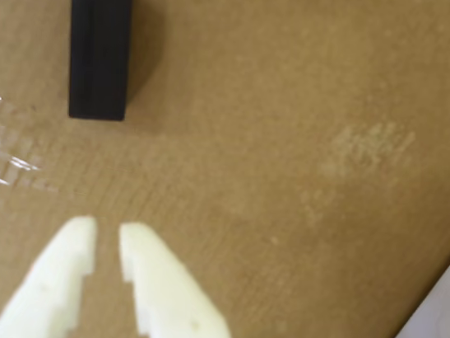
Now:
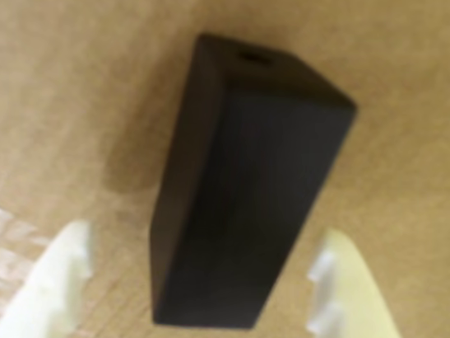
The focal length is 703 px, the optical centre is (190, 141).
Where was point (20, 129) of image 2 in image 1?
[3, 46]
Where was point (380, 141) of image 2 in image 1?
[186, 39]
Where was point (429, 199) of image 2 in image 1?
[223, 74]
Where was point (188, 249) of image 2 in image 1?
[79, 63]
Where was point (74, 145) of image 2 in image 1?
[30, 53]
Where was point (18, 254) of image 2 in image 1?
[6, 127]
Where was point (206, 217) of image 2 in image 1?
[84, 43]
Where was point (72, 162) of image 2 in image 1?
[30, 64]
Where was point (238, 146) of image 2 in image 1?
[91, 2]
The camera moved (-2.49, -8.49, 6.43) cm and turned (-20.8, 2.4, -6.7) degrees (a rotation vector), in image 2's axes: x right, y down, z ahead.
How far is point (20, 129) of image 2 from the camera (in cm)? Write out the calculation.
Match in image 1: (3, 46)
Lens distortion: small
Without the rotation = (3, 46) rotated by (20.8, -2.4, 6.7) degrees = (-26, -271)
Disparity in y = -271 - 129 = -400 px
Pixels from centre = -271 - 141 = -412 px
Depth = (focal length * move down - pixels from centre * move ahead) / disparity = (703 * (-8.49) - (-412) * 6.43) / (-400) = (-5968.47 - (-2649.16)) / (-400) = -3319.31 / (-400) = 8.3 cm
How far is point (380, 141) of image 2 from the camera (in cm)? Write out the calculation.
Match in image 1: (186, 39)
Lens distortion: small
Without the rotation = (186, 39) rotated by (20.8, -2.4, 6.7) degrees = (184, -251)
Disparity in y = -251 - 141 = -392 px
Pixels from centre = -251 - 141 = -392 px
Depth = (focal length * move down - pixels from centre * move ahead) / disparity = (703 * (-8.49) - (-392) * 6.43) / (-392) = (-5968.47 - (-2520.56)) / (-392) = -3447.91 / (-392) = 8.8 cm
